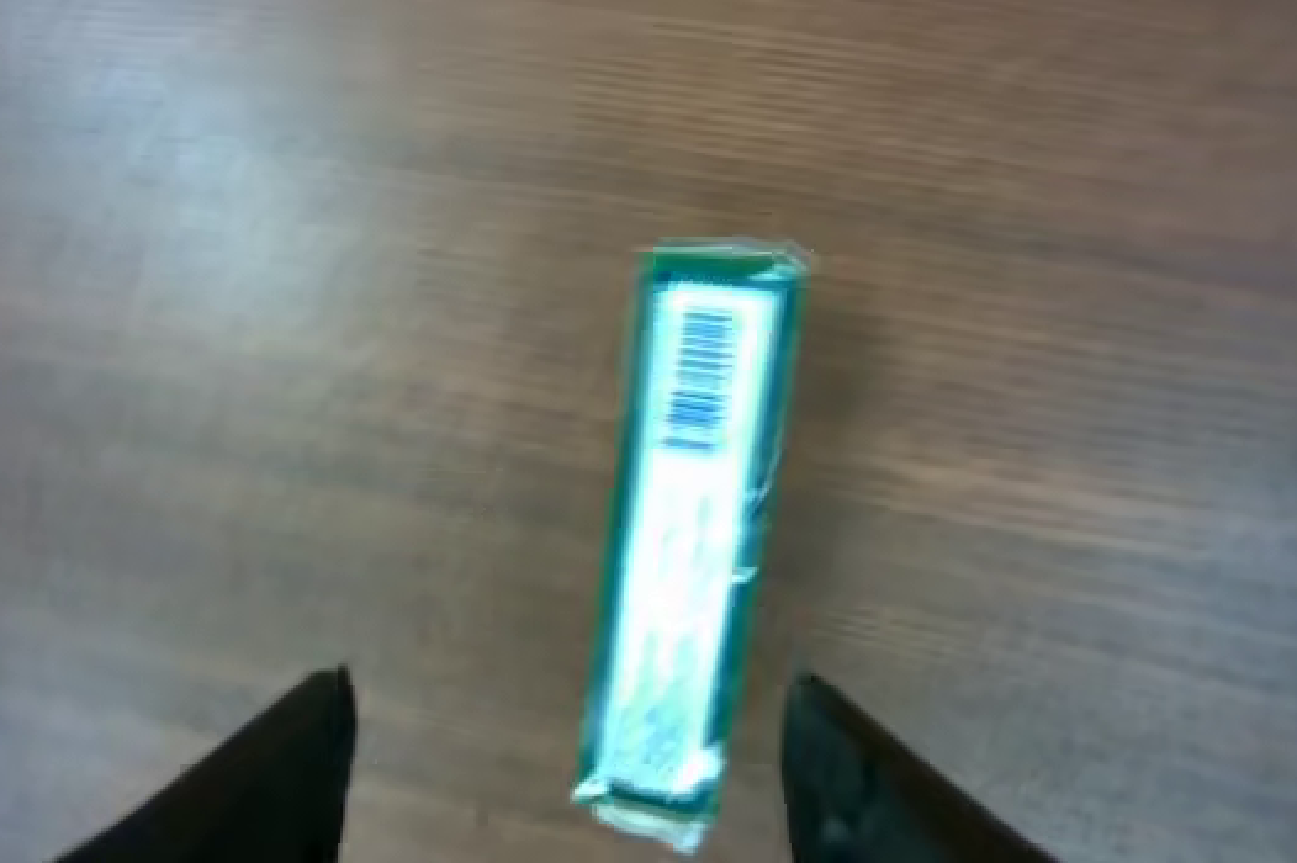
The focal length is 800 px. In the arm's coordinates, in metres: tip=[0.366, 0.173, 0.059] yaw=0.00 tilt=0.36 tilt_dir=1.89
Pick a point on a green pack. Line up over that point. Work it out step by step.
Green pack: pixel (686, 556)
Going straight down, the gripper lands at: (608, 558)
Offset right in the image ≈ 0.015 m
Offset up in the image ≈ 0.012 m
Image right, in the arm's axes = (cos(yaw), sin(yaw)) = (cos(0.00), sin(0.00)) = (1.000, 0.000)
Image up, in the arm's axes = (-sin(yaw), cos(yaw)) = (0.000, 1.000)
Move = offset right × image right + offset up × image up = 0.015 × (1.000, 0.000) + 0.012 × (0.000, 1.000) = (0.015, 0.012) m
Goal = tip + move = (0.366, 0.173) + (0.015, 0.012) = (0.381, 0.185) m
Length of the move = √(0.015² + 0.012²) = 0.019 m
Lined up before the move (within 0.02 m)? 0.019 < 0.02, so yes
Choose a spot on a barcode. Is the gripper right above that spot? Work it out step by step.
Barcode: pixel (703, 378)
Going straight down, the gripper lands at: (608, 558)
Offset right in the image ≈ 0.017 m
Offset up in the image ≈ 0.039 m
Image right, in the arm's axes = (cos(yaw), sin(yaw)) = (cos(0.00), sin(0.00)) = (1.000, 0.000)
Image up, in the arm's axes = (-sin(yaw), cos(yaw)) = (0.000, 1.000)
Move = offset right × image right + offset up × image up = 0.017 × (1.000, 0.000) + 0.039 × (0.000, 1.000) = (0.017, 0.039) m
Goal = tip + move = (0.366, 0.173) + (0.017, 0.039) = (0.383, 0.212) m
Length of the move = √(0.017² + 0.039²) = 0.043 m
Lined up (within 0.02 m)? 0.043 ≥ 0.02, so no
